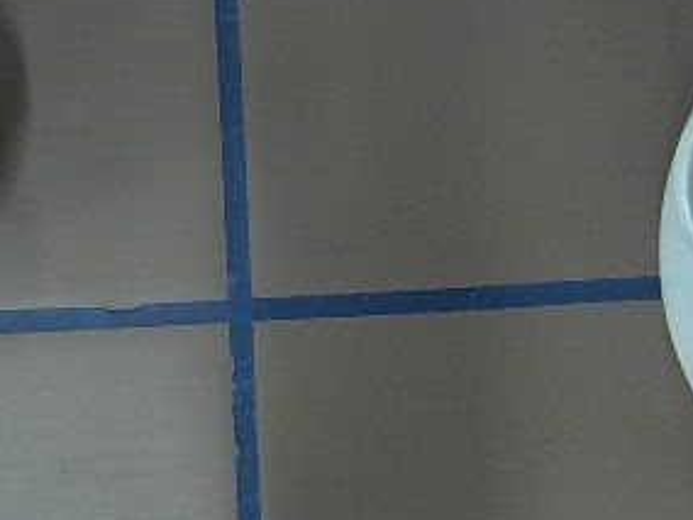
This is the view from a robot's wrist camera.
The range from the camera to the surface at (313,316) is 48 centimeters.
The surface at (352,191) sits 48 centimeters from the camera.
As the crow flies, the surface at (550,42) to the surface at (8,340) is 26 centimeters.
